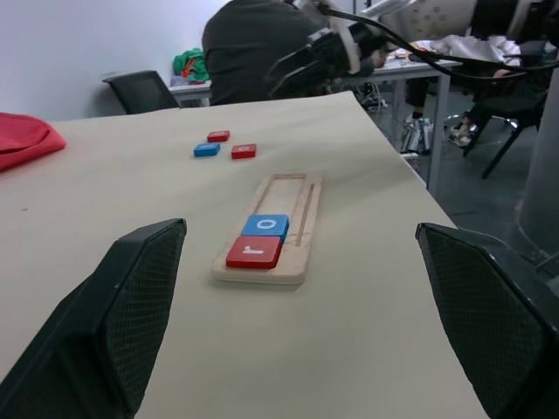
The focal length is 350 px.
Next: depth of the point at [316, 168] minus depth of the point at [334, 222]. (Unit: cm) Roughly is fine.
about 9 cm
Next: depth of the point at [337, 41] minus depth of the point at [500, 393]. (Unit: cm) Roughly is fine.
about 27 cm
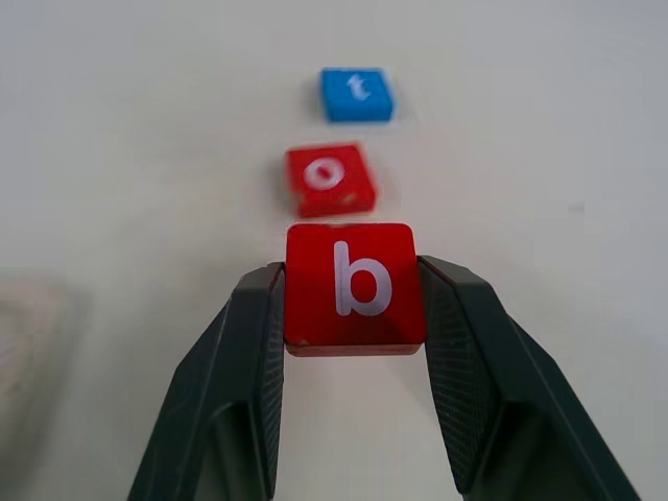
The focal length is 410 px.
Next: depth of the point at [392, 215] minus depth of the point at [259, 425]. (Unit: cm) Roughly is fine.
about 10 cm
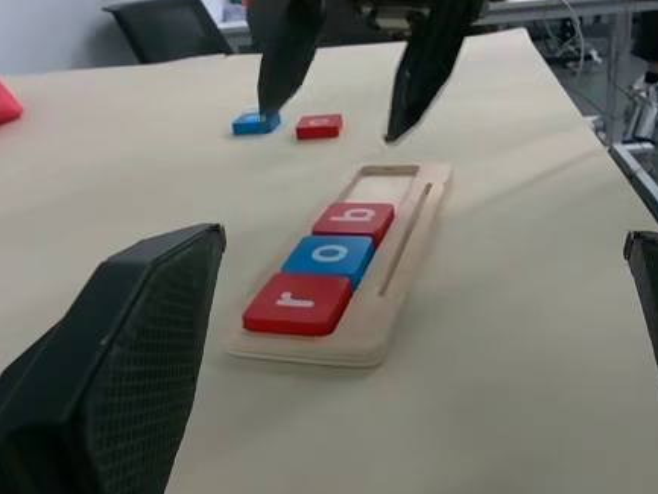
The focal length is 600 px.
Next: depth of the point at [281, 49] minus depth of the point at [107, 468]. (Unit: cm) Roughly is fine.
about 22 cm
